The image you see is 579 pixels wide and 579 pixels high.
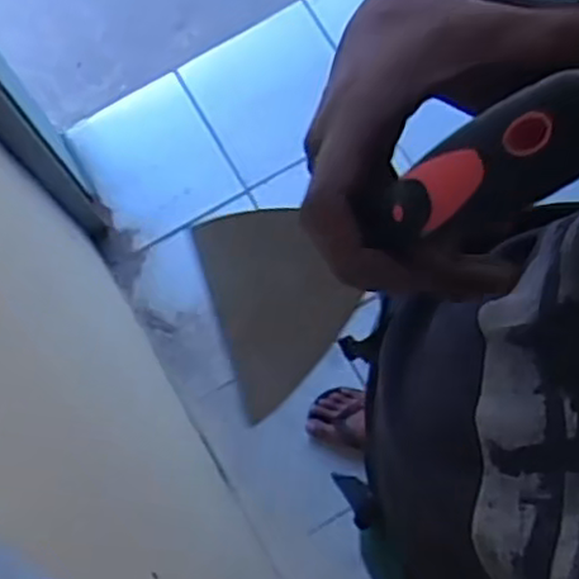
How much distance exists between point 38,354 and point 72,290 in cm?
12.7

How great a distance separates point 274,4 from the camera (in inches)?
75.43

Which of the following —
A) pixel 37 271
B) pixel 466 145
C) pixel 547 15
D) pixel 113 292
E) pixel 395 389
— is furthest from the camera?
pixel 113 292

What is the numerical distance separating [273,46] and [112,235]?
0.499 m

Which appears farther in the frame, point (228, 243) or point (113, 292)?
point (113, 292)

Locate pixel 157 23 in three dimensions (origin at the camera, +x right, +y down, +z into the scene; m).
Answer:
(-0.297, -0.600, 1.773)

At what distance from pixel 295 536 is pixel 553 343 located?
3.956 feet

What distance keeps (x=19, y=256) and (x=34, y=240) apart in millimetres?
38

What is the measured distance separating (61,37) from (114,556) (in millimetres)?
1060

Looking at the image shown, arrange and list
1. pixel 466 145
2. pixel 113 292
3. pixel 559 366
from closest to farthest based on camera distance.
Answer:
pixel 466 145, pixel 559 366, pixel 113 292

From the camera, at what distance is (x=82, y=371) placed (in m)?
1.393

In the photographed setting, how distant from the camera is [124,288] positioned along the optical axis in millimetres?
1501

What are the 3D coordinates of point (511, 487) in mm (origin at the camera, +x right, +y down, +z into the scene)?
(97, 86, 355)

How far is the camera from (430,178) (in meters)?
0.255

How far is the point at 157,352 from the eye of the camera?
1.467 m

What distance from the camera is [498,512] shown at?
0.359 metres

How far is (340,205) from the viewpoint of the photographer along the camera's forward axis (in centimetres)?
27.6

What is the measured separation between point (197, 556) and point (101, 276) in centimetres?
52.4

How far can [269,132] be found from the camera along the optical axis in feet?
5.129

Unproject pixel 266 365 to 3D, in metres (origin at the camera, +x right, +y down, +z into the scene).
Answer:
(-0.010, 0.032, 0.341)

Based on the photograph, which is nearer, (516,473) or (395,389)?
(516,473)

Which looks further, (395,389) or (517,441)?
(395,389)

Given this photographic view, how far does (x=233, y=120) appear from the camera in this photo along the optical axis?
156.3 cm
